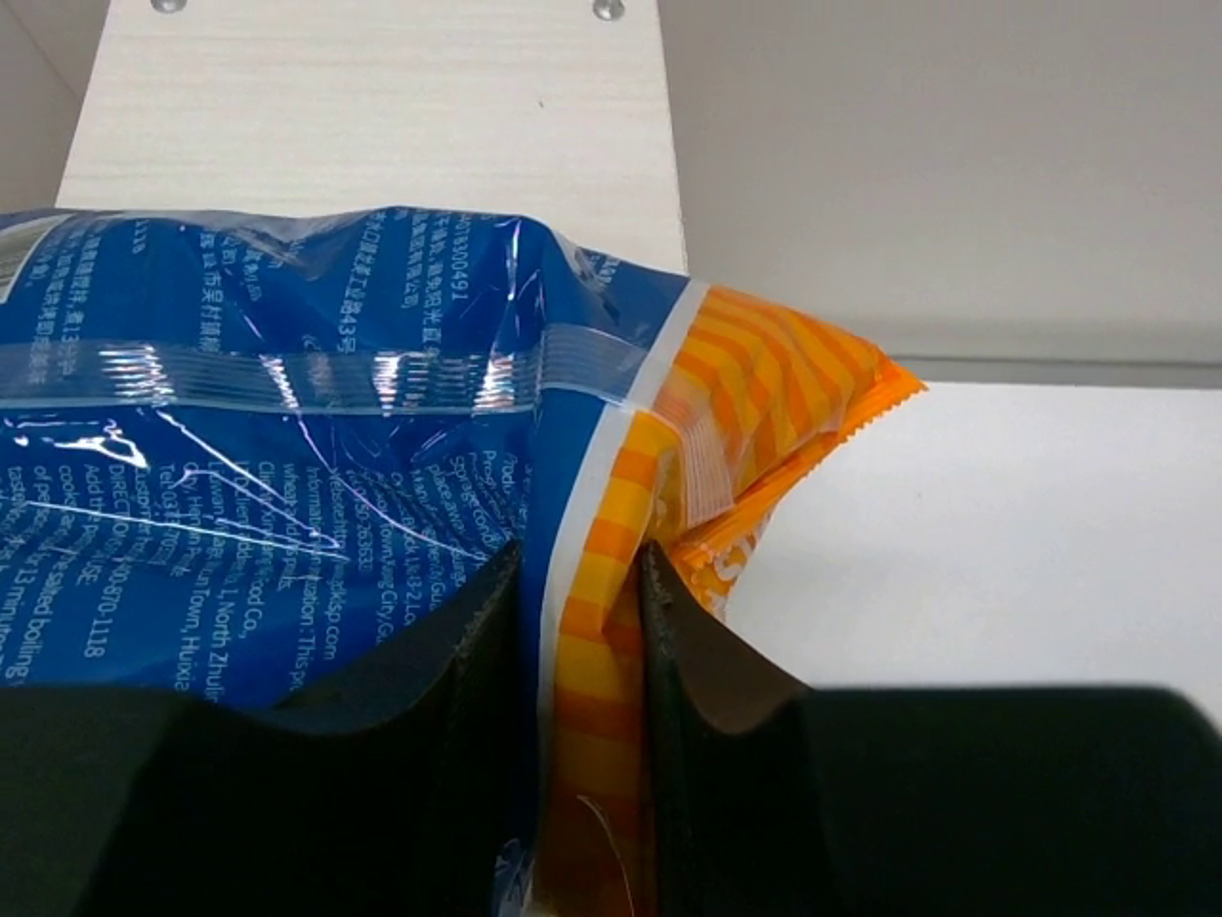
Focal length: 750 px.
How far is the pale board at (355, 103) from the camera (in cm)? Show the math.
Real span ≈ 19.9 cm
Endpoints: (90, 76), (671, 136)
Apparent span = √((671 - 90)² + (136 - 76)²) = 584 px
Depth = focal length · real span / apparent span = 750 · 19.9 / 584 = 25.6 cm
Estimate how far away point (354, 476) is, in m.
0.18
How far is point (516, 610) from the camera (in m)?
0.12
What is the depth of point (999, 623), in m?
0.57
